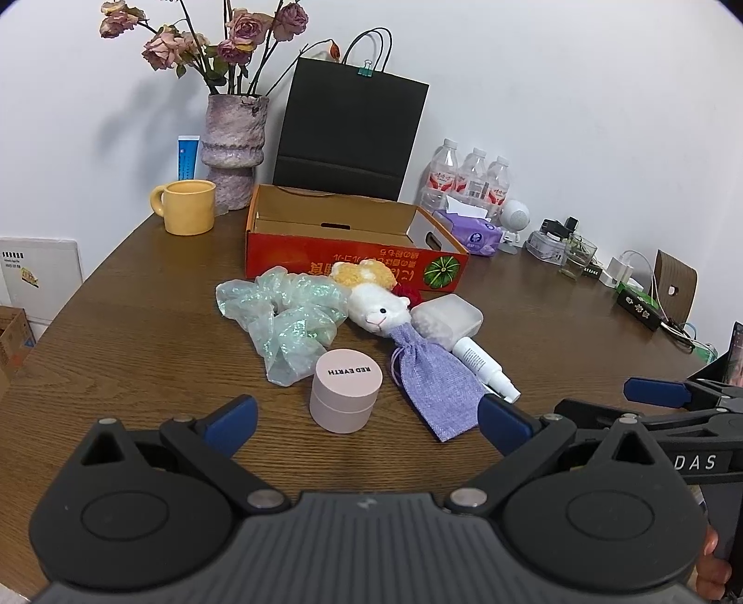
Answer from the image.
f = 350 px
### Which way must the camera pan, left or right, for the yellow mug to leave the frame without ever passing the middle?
right

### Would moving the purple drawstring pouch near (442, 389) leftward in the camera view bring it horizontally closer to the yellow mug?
yes

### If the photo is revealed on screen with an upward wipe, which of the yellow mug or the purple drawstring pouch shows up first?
the purple drawstring pouch

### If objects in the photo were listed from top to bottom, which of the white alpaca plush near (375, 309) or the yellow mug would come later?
the white alpaca plush

